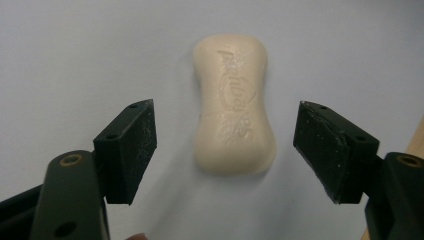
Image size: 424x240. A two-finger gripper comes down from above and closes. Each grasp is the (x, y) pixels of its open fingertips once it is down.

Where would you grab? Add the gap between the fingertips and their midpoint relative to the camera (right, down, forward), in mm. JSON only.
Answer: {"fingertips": [[184, 107], [275, 106]], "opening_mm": 64, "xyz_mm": [13, -9, 153]}

